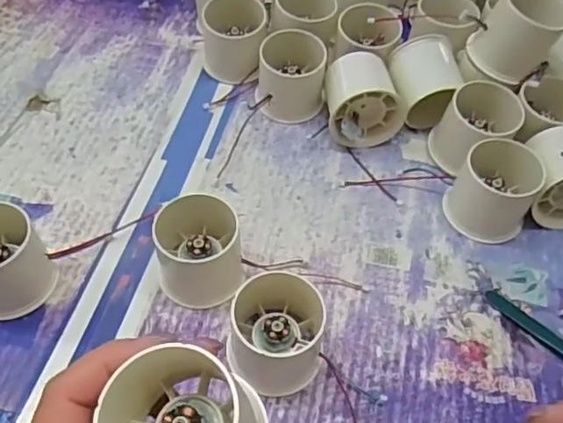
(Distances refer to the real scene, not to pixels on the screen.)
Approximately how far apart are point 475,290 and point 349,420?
0.122 meters

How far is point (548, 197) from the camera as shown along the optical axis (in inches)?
14.94

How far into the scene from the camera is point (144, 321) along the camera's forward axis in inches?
13.45

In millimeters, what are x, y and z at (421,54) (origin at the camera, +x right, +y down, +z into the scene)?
(108, -121, 427)

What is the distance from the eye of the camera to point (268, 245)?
0.378 m

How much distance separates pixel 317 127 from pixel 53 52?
0.816 ft

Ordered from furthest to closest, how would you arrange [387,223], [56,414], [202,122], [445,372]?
[202,122]
[387,223]
[445,372]
[56,414]

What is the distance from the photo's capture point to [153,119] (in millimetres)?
444

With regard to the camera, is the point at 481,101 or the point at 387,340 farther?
the point at 481,101

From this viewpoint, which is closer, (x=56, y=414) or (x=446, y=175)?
(x=56, y=414)

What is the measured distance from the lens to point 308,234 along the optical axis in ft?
1.261

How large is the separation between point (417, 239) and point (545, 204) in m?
0.091

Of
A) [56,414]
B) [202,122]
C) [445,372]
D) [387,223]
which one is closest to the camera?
[56,414]

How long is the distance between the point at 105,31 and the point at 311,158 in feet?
0.783

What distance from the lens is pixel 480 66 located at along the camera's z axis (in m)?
0.415

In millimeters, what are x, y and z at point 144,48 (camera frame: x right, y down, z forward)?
(-122, -145, 492)

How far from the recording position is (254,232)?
0.384 meters

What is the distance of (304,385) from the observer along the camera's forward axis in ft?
1.045

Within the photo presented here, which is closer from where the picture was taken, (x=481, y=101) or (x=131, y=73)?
(x=481, y=101)

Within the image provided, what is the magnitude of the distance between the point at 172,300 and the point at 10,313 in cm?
9.8

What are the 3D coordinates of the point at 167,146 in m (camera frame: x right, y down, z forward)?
(-0.089, -0.051, 0.428)

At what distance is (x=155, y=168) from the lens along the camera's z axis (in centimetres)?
41.5

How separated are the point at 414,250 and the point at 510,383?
10.2cm
